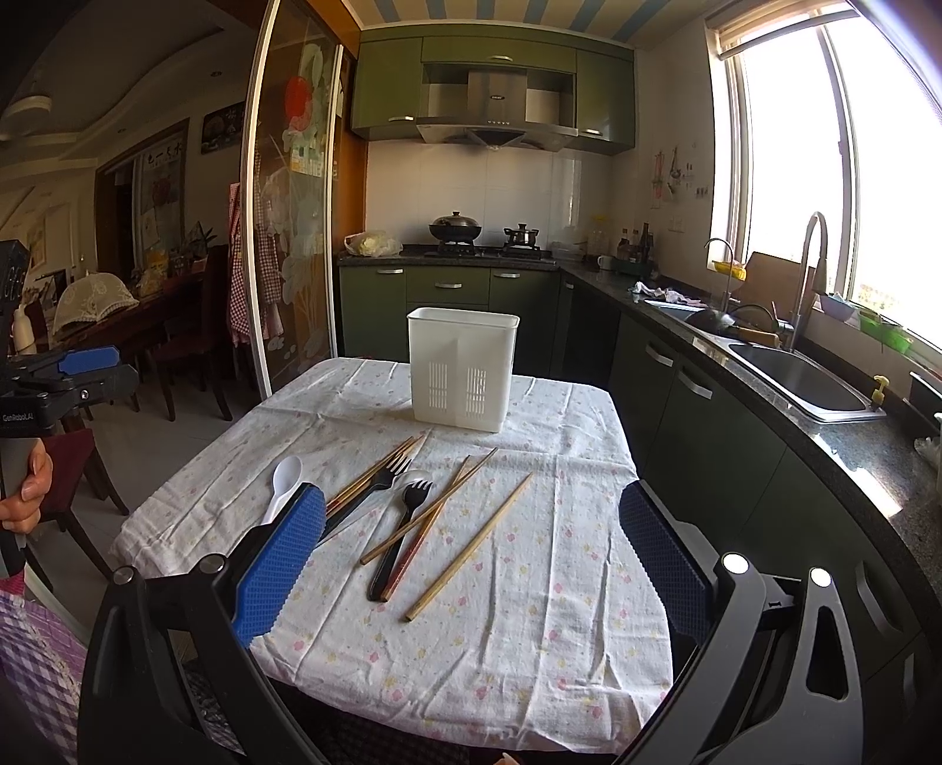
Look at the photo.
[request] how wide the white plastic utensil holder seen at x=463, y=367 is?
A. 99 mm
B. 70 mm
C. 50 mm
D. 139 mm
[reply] D
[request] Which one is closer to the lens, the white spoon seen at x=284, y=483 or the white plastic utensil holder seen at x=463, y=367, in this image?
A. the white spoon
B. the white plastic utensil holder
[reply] A
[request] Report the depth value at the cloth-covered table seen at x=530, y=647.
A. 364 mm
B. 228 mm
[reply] B
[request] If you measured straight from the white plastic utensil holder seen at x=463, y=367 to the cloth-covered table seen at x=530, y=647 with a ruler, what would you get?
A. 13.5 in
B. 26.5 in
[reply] A
